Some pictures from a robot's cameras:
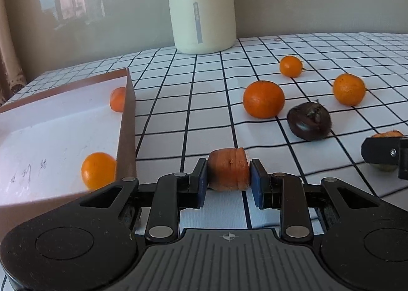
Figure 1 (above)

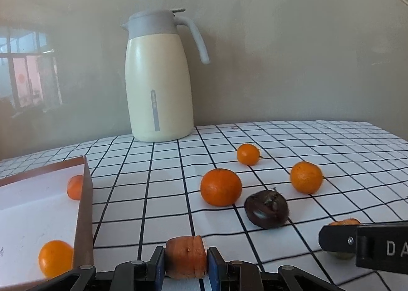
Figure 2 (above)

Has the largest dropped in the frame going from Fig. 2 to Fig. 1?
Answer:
no
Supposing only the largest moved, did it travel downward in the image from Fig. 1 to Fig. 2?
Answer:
yes
